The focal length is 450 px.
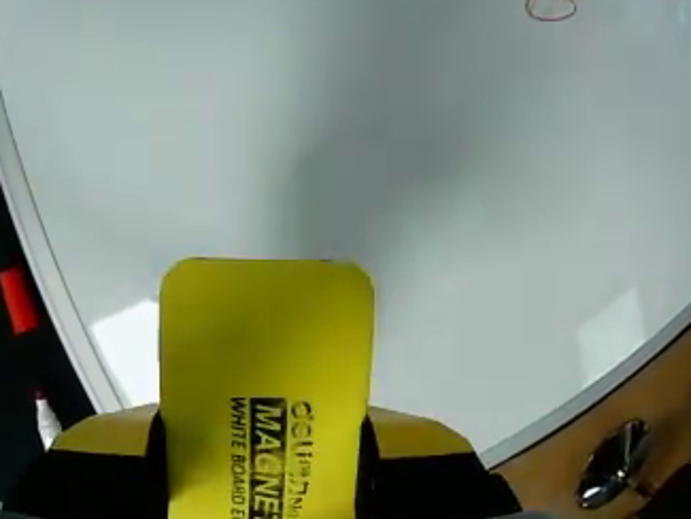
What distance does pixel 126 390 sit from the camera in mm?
228

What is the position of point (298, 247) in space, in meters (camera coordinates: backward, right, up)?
(-0.235, -0.025, 0.006)

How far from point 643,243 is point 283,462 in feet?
0.998

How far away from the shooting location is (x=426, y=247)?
0.248 metres

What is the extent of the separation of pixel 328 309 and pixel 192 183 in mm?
151

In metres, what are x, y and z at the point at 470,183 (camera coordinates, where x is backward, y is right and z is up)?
(-0.248, 0.073, 0.041)

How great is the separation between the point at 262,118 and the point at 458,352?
0.571 ft

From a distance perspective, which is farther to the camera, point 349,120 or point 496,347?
point 496,347

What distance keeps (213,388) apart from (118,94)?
188mm

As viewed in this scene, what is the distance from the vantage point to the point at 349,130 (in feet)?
0.760

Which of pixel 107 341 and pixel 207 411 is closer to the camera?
pixel 207 411

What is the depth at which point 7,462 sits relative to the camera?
225 mm

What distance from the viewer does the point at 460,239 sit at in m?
0.251

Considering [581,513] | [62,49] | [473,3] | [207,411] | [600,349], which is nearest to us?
[207,411]

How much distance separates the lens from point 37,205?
0.205 meters

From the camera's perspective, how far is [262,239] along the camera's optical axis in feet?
0.757

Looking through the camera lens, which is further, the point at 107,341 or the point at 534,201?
the point at 534,201

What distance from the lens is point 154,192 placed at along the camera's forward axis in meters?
0.217

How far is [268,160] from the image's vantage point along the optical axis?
0.226 m

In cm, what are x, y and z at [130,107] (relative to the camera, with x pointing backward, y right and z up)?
(-20.9, -11.3, 8.1)

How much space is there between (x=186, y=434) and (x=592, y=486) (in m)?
0.366

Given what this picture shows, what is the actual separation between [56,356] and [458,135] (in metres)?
0.268

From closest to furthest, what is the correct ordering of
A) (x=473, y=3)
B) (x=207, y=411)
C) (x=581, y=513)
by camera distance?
(x=207, y=411) < (x=473, y=3) < (x=581, y=513)
